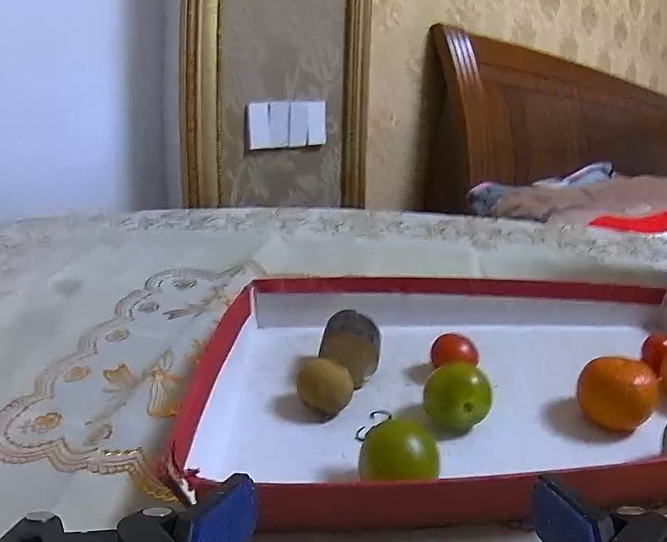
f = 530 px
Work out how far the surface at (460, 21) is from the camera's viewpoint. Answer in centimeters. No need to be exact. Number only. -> 130
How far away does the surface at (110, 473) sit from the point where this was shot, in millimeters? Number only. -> 222
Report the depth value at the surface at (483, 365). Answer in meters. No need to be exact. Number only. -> 0.31
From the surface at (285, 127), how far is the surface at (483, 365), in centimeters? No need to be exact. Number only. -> 83
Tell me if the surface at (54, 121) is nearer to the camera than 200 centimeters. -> Yes
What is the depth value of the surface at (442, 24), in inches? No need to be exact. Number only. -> 49
